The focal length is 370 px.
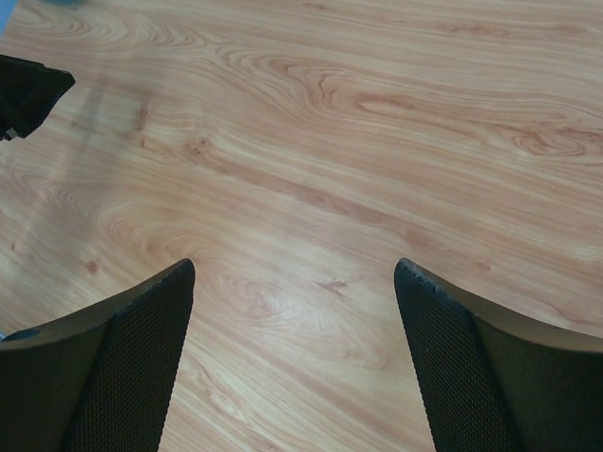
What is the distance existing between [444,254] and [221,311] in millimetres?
192

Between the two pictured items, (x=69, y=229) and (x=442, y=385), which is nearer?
(x=442, y=385)

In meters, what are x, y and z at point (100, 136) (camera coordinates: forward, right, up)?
(0.415, -0.231, 0.103)

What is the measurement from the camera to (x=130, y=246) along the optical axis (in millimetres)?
371

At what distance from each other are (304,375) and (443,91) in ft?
0.832

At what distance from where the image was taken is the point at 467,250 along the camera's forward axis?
269 millimetres

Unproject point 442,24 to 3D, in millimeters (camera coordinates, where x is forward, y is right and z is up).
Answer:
(307, 119, 171)

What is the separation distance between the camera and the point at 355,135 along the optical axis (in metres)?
0.314

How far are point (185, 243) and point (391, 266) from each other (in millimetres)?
192

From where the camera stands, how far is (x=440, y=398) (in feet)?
0.350

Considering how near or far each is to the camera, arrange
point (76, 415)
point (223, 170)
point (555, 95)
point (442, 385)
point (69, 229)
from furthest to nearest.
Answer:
point (69, 229) → point (223, 170) → point (555, 95) → point (442, 385) → point (76, 415)

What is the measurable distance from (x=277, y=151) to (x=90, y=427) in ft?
0.927

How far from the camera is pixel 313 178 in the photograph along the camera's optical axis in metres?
0.319

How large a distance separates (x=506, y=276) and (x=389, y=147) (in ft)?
0.429

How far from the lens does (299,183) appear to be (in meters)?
0.322

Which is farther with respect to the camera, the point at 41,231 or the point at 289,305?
the point at 41,231

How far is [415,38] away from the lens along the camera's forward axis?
31.3 cm

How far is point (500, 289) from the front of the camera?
0.257 m

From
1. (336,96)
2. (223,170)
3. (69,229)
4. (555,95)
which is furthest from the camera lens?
(69,229)

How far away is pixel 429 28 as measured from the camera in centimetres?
31.0

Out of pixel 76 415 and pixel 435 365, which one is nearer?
pixel 76 415

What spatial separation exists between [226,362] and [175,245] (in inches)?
4.73

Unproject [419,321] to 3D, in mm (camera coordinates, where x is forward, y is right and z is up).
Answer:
(125, 40, -32)
